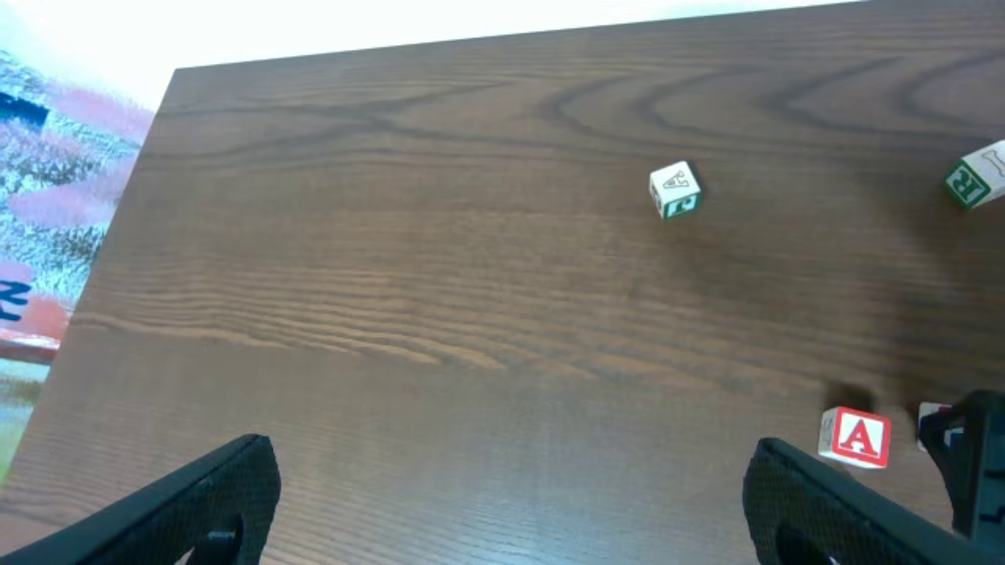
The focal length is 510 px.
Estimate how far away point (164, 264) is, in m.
0.556
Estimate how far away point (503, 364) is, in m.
0.418
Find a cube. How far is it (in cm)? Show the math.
Pixel: (676, 189)
Edges: (665, 168), (684, 212)
Span in pixels = √((684 − 665)² + (212 − 168)²) = 48 px
True span ≈ 3.8 cm
Distance from the camera = focal length × true span ÷ span in pixels = 510 × 3.8 ÷ 48 = 40.4 cm
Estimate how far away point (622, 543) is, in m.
0.352
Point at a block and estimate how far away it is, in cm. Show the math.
Pixel: (853, 444)
Edges: (848, 464), (861, 412)
Span in pixels = √((861 − 848)² + (464 − 412)²) = 54 px
True span ≈ 3.3 cm
Distance from the camera = focal length × true span ÷ span in pixels = 510 × 3.3 ÷ 54 = 31.2 cm
